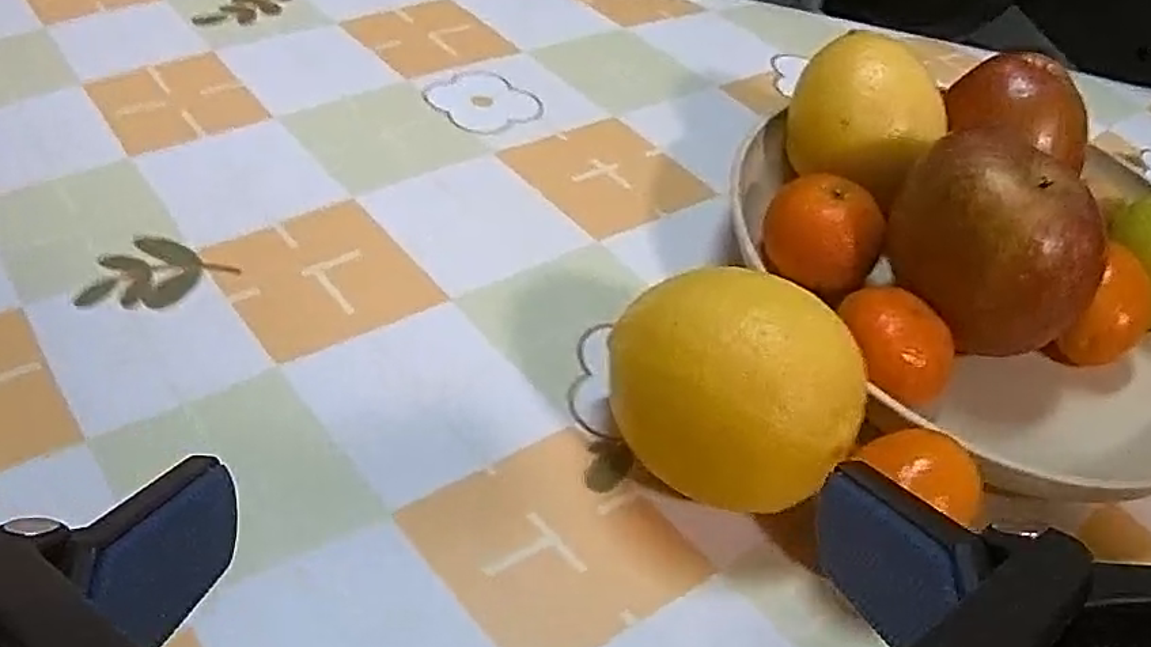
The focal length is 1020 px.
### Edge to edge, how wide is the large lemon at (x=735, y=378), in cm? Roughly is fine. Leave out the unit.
6

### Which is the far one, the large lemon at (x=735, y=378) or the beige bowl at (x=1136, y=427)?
beige bowl

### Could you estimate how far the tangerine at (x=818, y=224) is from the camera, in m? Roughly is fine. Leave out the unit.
0.29

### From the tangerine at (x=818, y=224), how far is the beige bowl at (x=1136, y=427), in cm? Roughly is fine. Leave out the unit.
12

